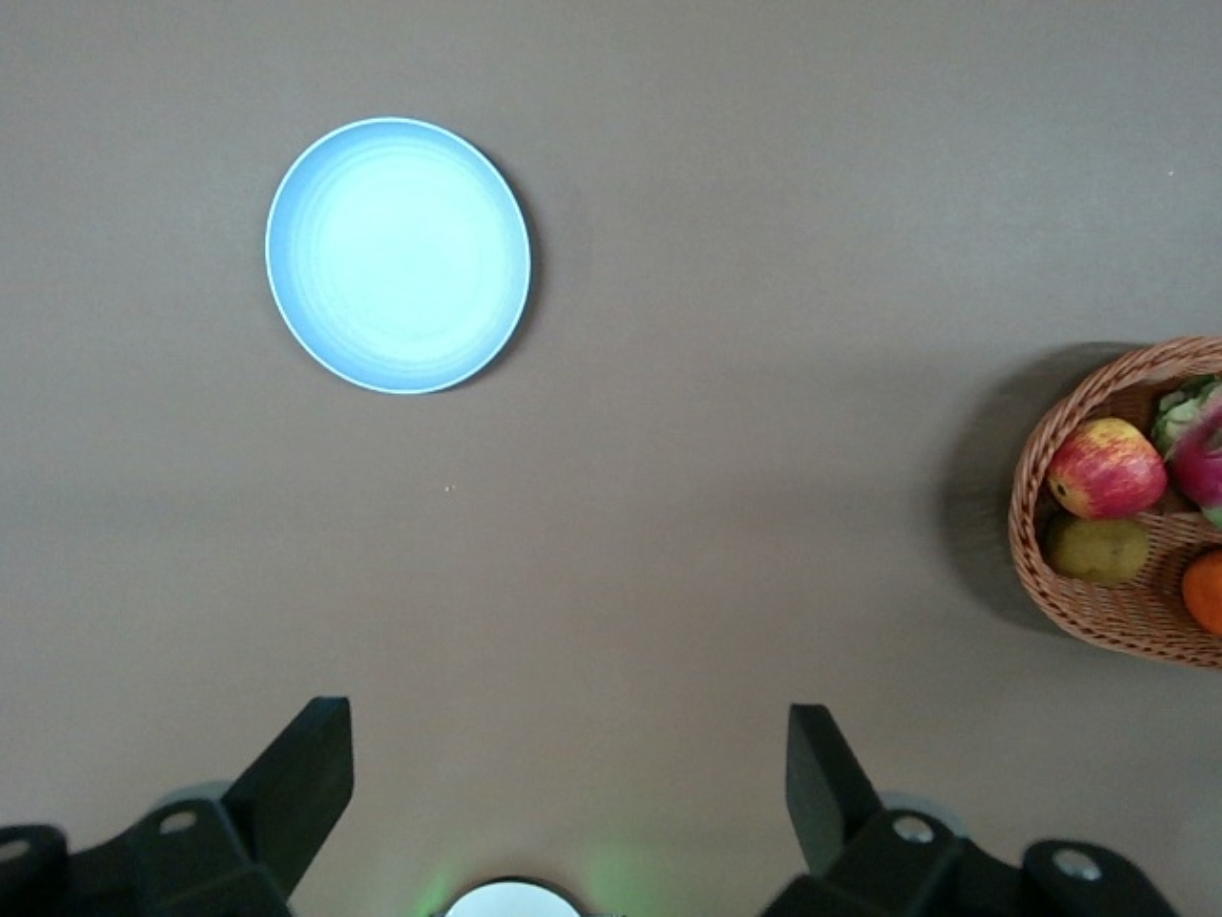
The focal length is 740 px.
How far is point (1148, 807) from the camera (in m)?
0.67
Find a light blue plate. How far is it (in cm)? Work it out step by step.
Position in the image: (396, 228)
Edge pixels: (398, 119), (398, 392)
Apparent span = 392 − 119 = 273 px
Actual span ≈ 19.9 cm
Depth = focal length × actual span ÷ apparent span = 740 × 19.9 ÷ 273 = 53.9 cm
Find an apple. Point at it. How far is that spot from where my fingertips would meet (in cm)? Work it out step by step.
Where the fingertips would meet: pixel (570, 746), depth ≈ 16.4 cm
Apple: pixel (1104, 472), depth ≈ 51.4 cm
Forward = object depth − fingertip depth = 51.4 − 16.4 = 35.0 cm
Right of the fingertips ≈ 35.2 cm
Down from the fingertips ≈ -5.8 cm
Total distance = √(forward² + right² + down²) = √(35.0² + 35.2² + (-5.8)²) = 50.0 cm
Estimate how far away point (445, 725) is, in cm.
66.5
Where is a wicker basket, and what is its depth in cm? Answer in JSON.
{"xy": [1138, 619], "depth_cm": 59.0}
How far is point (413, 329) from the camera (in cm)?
57.8
